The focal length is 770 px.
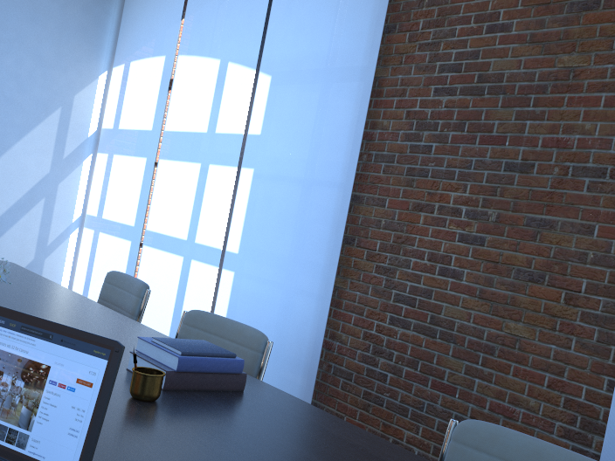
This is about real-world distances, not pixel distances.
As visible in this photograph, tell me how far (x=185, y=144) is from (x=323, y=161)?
5.76 feet

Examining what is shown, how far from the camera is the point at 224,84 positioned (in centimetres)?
600

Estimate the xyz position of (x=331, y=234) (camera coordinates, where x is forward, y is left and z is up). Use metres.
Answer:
(4.83, -0.15, -0.02)

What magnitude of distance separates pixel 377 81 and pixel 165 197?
2.39 meters

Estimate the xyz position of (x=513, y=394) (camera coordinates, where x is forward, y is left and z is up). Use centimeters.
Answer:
(380, -99, -79)

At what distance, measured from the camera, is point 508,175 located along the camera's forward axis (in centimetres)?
400

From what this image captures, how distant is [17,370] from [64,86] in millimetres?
6518

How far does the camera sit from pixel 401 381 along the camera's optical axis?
4.33 metres

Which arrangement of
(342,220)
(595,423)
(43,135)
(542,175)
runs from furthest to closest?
(43,135) > (342,220) > (542,175) > (595,423)

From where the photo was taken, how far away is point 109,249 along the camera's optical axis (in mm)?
7110

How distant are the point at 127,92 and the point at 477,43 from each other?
13.1 feet

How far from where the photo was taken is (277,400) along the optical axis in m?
2.36

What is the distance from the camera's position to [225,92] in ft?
19.6

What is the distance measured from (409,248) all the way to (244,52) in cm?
229

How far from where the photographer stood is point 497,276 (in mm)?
3967

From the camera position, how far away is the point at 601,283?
355 cm

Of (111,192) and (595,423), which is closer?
(595,423)

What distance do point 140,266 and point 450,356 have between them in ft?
11.0

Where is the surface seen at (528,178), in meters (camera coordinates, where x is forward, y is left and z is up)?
(3.91, -1.09, 0.26)

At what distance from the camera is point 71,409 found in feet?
4.35

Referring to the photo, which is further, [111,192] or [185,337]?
[111,192]

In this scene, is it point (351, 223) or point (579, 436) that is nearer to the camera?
point (579, 436)

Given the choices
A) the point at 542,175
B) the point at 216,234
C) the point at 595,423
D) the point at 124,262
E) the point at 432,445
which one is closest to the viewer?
the point at 595,423
